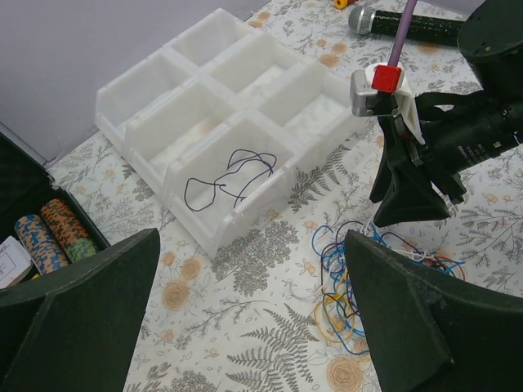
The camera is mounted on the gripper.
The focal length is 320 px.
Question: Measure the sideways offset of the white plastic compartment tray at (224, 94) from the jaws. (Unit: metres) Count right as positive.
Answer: -0.049

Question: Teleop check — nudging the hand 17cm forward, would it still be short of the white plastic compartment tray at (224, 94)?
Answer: Yes.

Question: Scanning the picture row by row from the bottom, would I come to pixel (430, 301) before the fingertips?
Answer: Yes.

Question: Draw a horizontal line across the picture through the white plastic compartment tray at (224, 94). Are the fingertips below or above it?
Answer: Below.

